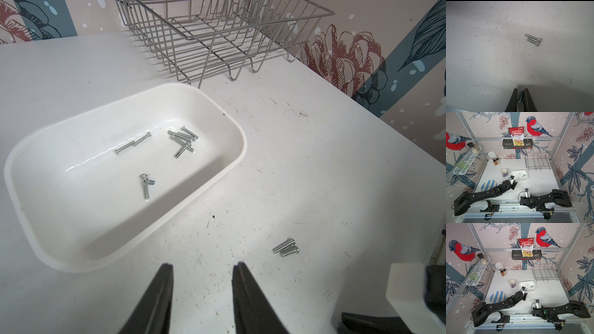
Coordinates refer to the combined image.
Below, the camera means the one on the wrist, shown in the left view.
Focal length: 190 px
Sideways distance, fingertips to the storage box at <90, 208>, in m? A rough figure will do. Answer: 0.14 meters to the left
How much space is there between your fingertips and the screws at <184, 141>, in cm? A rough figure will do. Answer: 23 centimeters
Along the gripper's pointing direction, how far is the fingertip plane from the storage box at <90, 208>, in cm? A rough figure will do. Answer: 12 centimeters
